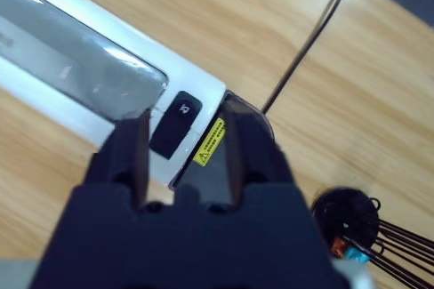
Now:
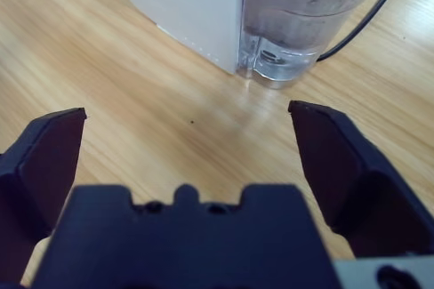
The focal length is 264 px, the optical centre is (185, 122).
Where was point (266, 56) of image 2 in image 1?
hidden
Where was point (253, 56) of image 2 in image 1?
hidden
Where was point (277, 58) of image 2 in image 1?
hidden
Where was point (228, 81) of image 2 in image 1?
hidden
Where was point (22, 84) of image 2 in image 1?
out of view
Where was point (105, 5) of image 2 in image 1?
hidden
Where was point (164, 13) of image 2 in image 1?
hidden
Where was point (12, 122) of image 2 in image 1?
out of view
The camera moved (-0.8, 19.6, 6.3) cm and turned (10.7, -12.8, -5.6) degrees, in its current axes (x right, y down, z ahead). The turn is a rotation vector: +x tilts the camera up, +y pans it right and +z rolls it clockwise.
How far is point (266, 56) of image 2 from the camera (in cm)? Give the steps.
Same point in image 1: hidden, so can't triangulate
Depth: about 24.4 cm
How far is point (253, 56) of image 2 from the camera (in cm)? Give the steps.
Same point in image 1: hidden, so can't triangulate
Depth: about 25.7 cm
